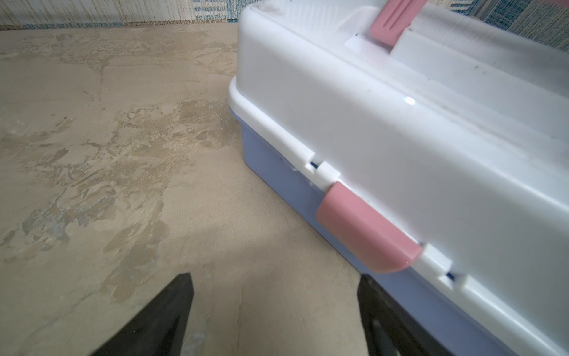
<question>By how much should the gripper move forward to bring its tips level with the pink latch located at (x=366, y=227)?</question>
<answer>0.017 m along the approach axis.</answer>
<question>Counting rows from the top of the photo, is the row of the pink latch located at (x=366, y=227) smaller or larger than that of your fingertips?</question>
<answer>The row number is smaller for the pink latch located at (x=366, y=227).</answer>
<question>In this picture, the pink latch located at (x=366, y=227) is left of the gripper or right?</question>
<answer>For the pink latch located at (x=366, y=227), it's right.</answer>
